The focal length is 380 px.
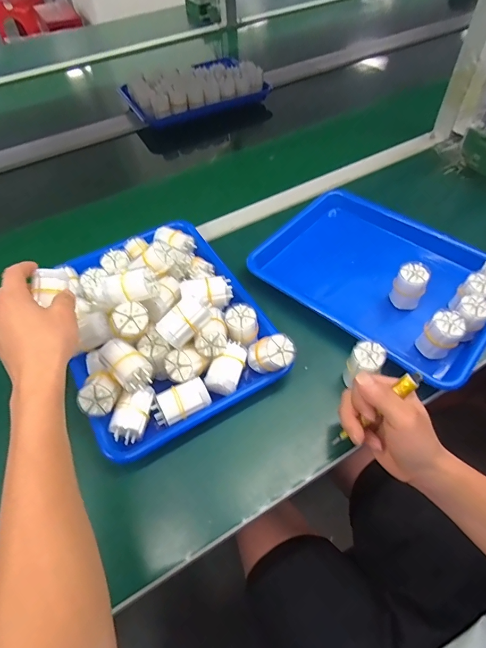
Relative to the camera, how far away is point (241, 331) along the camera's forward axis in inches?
18.47

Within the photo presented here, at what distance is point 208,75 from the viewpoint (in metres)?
0.91

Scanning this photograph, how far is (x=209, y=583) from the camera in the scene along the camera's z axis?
1.05 metres

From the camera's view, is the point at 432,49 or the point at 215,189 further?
the point at 432,49

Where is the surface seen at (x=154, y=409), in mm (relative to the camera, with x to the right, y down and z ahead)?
(-101, 98, 442)

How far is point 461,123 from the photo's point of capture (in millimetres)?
772

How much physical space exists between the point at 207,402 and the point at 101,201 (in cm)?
79.7

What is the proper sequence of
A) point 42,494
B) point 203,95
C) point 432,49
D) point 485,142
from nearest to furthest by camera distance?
point 42,494, point 485,142, point 203,95, point 432,49

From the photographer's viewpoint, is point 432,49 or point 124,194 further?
point 432,49

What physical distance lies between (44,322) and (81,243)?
773 millimetres

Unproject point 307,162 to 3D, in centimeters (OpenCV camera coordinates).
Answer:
(16.3, -41.1, 97.4)

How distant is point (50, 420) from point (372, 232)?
55.1cm

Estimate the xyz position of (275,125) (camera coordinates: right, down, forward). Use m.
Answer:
(0.122, -0.737, 1.427)

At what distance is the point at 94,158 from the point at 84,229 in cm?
18.6

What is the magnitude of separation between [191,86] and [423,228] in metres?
0.64

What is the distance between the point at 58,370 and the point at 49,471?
91mm

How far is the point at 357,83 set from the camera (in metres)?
1.38

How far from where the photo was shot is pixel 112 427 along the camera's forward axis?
16.55 inches

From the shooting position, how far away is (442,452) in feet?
1.24

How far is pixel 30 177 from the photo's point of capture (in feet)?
3.11

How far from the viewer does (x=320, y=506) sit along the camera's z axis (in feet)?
3.50

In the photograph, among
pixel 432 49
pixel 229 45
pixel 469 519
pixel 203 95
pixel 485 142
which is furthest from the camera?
pixel 229 45

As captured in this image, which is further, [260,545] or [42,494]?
[260,545]
